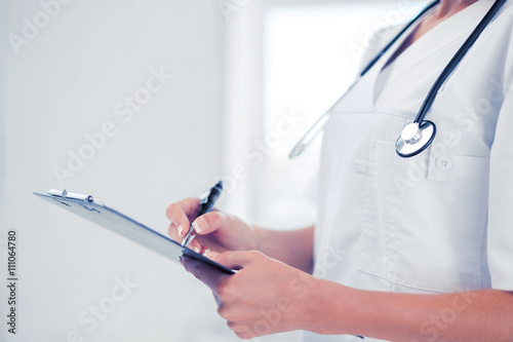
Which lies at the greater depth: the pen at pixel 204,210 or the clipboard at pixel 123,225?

I'd go with the pen.

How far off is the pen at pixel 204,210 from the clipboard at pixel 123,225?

Looks like 30.0 centimetres.

